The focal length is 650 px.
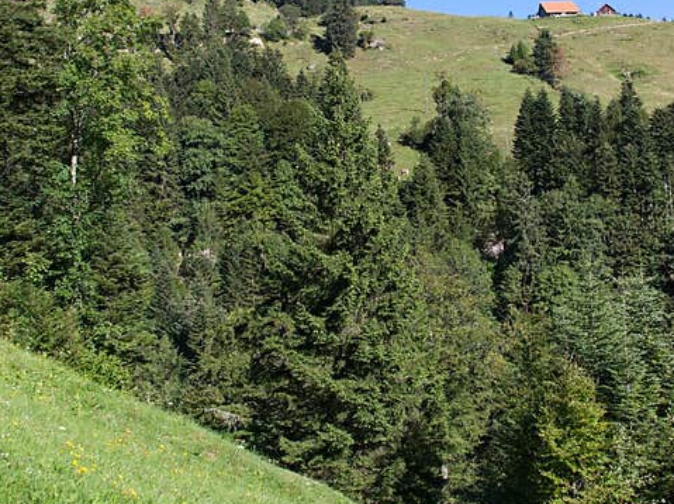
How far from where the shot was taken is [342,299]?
27.2m

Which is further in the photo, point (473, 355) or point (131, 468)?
point (473, 355)

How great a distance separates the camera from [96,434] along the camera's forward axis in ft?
41.8

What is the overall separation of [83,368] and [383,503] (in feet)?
57.1

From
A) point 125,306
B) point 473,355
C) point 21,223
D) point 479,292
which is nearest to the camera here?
point 21,223

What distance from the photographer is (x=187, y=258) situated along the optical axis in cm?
7978

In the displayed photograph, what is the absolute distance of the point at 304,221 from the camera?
94.1ft

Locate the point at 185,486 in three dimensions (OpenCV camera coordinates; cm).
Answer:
(-250, 390, 1127)

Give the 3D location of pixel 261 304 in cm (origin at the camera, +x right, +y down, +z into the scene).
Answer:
(-349, 244, 3092)

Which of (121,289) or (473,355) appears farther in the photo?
(473,355)

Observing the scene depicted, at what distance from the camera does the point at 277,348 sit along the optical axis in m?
27.7

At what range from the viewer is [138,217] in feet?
239

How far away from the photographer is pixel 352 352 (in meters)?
27.5

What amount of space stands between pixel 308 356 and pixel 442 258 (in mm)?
44298

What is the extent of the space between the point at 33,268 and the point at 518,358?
3340cm

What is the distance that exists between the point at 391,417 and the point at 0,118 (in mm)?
19106

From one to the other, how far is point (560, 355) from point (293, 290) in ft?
64.8

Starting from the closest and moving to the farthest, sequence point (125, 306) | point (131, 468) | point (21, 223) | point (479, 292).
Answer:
point (131, 468) < point (21, 223) < point (125, 306) < point (479, 292)

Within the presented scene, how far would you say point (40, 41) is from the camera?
25.7m

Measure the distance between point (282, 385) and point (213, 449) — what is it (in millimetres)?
12062

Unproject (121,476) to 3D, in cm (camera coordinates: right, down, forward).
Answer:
(-311, 326, 991)

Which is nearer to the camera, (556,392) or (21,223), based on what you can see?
(21,223)

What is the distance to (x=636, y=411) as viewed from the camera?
116ft
